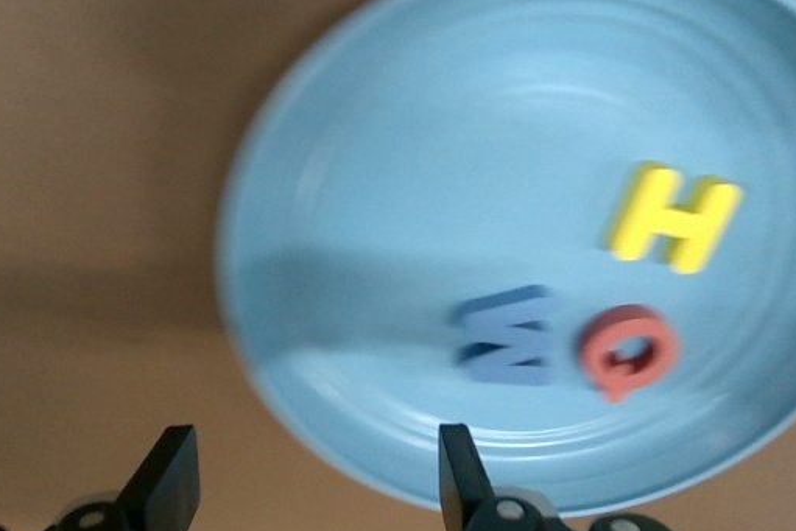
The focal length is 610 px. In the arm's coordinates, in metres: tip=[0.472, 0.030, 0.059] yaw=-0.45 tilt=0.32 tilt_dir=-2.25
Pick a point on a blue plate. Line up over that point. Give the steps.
Blue plate: pixel (441, 161)
Going straight down, the gripper lands at: (335, 335)
Offset right in the image ≈ 0.034 m
Offset up in the image ≈ 0.062 m
Image right, in the arm's axes = (cos(yaw), sin(yaw)) = (cos(-0.45), sin(-0.45)) = (0.900, -0.435)
Image up, in the arm's axes = (-sin(yaw), cos(yaw)) = (0.435, 0.900)
Move = offset right × image right + offset up × image up = 0.034 × (0.900, -0.435) + 0.062 × (0.435, 0.900) = (0.058, 0.041) m
New position = tip + move = (0.472, 0.030) + (0.058, 0.041) = (0.530, 0.071) m
Distance to move = √(0.058² + 0.041²) = 0.071 m
Lined up to begin with (within 0.02 m)? 0.071 ≥ 0.02, so no
